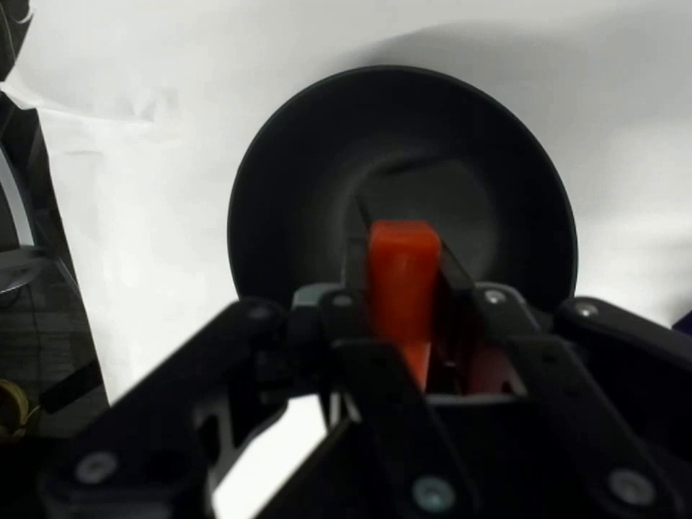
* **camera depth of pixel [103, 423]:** 3.3 inches
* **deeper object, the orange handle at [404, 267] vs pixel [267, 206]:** pixel [267, 206]
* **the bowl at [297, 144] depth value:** 12.7 inches
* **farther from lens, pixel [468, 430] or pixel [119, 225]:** pixel [119, 225]
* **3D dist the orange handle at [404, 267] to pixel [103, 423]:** 3.5 inches
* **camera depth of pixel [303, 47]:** 14.3 inches
